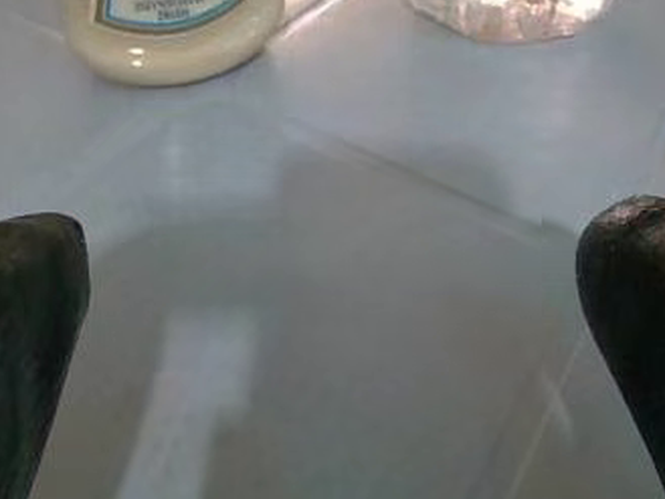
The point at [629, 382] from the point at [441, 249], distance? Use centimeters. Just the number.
6.9
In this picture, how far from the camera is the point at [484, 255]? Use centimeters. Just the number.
16.2
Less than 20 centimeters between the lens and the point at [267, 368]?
yes
